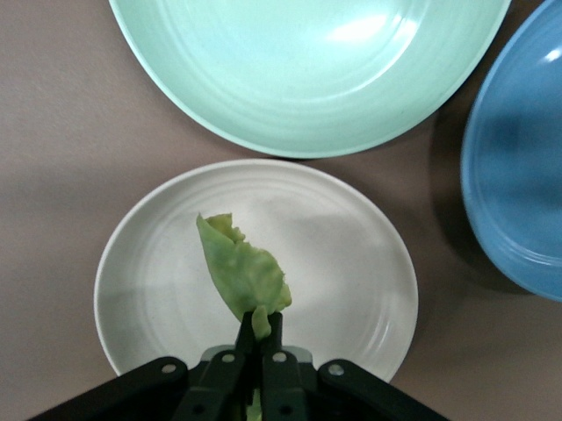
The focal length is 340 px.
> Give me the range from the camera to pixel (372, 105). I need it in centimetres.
18.6 centimetres.
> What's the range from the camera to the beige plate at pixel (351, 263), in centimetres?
21.6 centimetres.
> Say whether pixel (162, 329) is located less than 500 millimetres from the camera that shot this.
Yes.
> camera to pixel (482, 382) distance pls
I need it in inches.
10.2 inches.
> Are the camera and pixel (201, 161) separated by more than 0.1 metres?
Yes.
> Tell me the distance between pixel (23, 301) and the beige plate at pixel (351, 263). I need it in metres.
0.222 metres.
